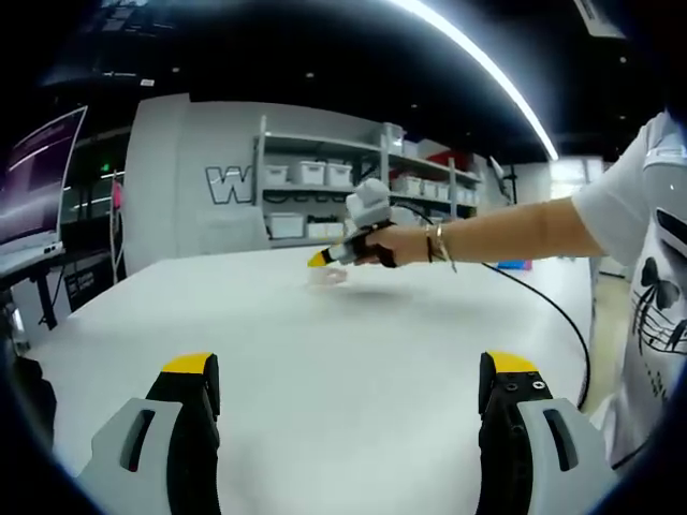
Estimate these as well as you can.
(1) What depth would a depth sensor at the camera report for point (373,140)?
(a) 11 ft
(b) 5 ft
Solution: a
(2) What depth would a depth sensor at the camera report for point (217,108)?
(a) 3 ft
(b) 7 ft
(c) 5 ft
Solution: b
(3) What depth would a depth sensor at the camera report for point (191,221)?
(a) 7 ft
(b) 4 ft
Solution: a
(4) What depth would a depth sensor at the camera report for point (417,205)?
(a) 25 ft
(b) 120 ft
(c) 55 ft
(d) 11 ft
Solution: d
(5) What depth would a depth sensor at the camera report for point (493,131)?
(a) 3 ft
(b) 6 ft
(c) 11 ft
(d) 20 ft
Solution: c
